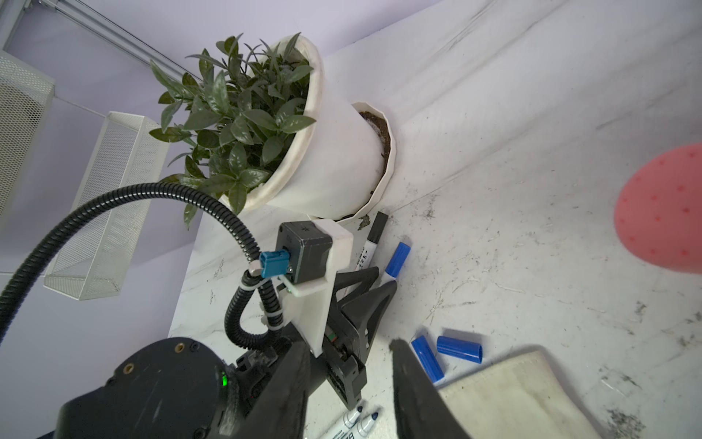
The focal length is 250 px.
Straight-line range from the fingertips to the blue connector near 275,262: 71 mm.
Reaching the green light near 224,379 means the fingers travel 62 mm to the left, 41 mm down and 16 mm forward.
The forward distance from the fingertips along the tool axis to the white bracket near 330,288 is 69 mm.
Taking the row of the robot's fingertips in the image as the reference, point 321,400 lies below it.
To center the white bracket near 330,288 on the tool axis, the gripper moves 9 mm to the left and 34 mm down.
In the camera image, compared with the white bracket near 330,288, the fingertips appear lower.
